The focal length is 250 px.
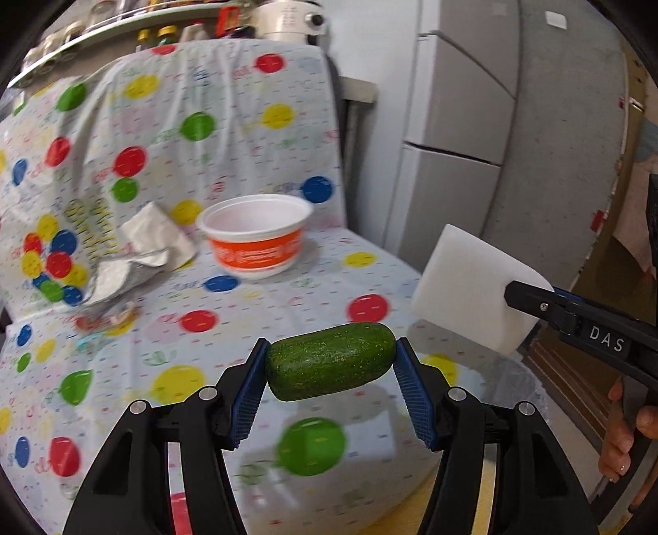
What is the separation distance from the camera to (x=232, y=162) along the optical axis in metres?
0.313

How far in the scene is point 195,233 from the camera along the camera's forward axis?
1.087 feet

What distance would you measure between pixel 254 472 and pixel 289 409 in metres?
0.057

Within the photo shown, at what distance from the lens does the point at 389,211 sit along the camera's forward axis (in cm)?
56.5

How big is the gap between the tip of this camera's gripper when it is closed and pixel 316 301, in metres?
0.145

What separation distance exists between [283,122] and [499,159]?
2.347 ft

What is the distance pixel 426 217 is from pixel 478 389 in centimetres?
46.1

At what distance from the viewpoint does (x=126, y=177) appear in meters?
0.230

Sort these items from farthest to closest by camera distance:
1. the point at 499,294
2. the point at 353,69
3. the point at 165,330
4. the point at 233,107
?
1. the point at 353,69
2. the point at 233,107
3. the point at 165,330
4. the point at 499,294

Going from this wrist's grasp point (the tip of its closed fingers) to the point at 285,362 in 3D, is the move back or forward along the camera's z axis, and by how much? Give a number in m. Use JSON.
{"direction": "back", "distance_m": 0.027}

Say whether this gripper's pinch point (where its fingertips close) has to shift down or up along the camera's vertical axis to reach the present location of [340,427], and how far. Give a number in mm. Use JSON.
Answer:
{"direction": "down", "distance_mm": 72}

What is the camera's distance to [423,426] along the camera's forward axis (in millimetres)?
68

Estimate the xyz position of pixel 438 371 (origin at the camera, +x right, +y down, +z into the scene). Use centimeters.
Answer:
(4.0, 3.4, 8.5)

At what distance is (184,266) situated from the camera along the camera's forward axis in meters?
0.315

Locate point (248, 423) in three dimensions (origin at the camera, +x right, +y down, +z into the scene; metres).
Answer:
(-0.029, 0.050, 0.074)

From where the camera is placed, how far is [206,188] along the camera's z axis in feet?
1.014

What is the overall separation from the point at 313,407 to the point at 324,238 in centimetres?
27.7

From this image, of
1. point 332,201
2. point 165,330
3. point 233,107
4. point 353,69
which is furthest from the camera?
point 353,69

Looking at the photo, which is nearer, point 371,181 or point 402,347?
point 402,347

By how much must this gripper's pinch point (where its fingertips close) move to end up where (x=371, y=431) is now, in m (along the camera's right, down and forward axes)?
(0.029, 0.075, 0.028)

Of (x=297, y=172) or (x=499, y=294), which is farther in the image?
(x=297, y=172)

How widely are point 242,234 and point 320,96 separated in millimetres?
266

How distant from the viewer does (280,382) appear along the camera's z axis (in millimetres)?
102

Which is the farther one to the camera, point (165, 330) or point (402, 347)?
point (165, 330)

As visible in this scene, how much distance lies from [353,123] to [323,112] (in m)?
0.182

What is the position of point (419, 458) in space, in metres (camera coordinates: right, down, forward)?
(0.065, 0.132, 0.144)

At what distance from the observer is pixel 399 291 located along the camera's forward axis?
0.945 feet
